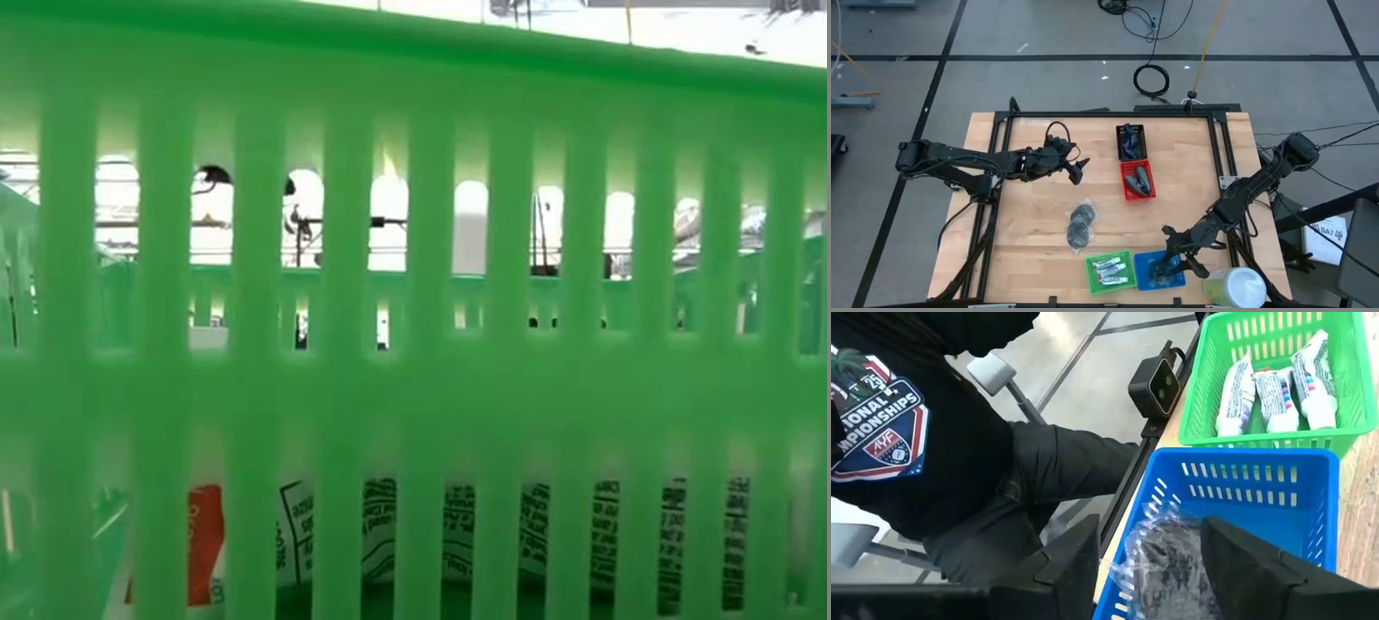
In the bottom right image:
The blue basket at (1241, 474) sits 11.1cm from the gripper's fingertips.
